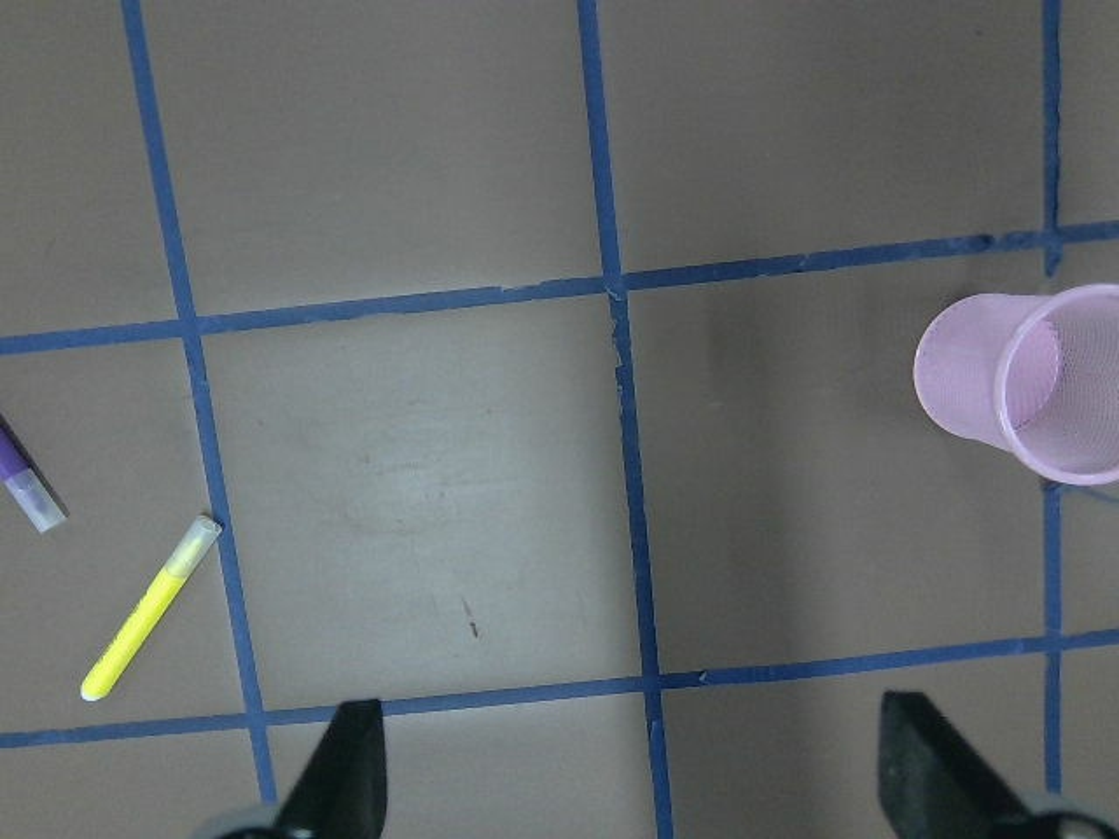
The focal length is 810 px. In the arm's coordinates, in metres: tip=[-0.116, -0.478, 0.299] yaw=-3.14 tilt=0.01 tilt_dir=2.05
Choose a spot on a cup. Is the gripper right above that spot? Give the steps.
Cup: pixel (1023, 387)
Going straight down, the gripper lands at: (587, 457)
Error right in the image ≈ 0.246 m
Error up in the image ≈ 0.037 m
Image right, in the arm's axes = (cos(yaw), sin(yaw)) = (cos(-3.14), sin(-3.14)) = (-1.000, -0.002)
Image up, in the arm's axes = (-sin(yaw), cos(yaw)) = (0.002, -1.000)
Move = error right × image right + error up × image up = 0.246 × (-1.000, -0.002) + 0.037 × (0.002, -1.000) = (-0.246, -0.037) m
Target = tip + move = (-0.116, -0.478) + (-0.246, -0.037) = (-0.362, -0.515) m
Length of the move = √((-0.246)² + (-0.037)²) = 0.249 m
Lined up (within 0.02 m)? 0.249 ≥ 0.02, so no
